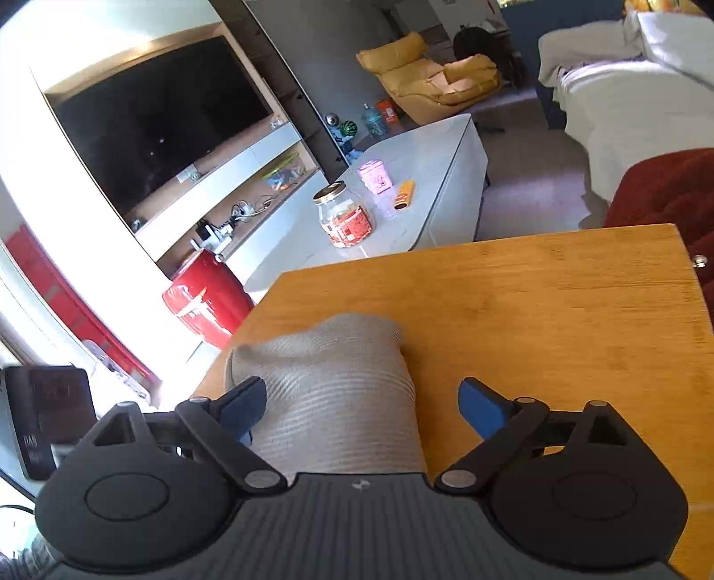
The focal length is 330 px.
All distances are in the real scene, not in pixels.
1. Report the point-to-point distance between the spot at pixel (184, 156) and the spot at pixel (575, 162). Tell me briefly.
Best guess: 2.41 m.
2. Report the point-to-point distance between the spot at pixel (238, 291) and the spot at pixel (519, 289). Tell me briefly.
Best guess: 0.97 m.
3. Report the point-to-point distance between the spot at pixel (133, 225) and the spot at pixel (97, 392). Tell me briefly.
Best guess: 1.01 m.
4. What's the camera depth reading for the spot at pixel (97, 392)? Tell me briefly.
I'd estimate 1.22 m.
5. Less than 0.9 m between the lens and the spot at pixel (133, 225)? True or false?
False.
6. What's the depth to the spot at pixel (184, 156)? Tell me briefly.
The depth is 1.92 m.
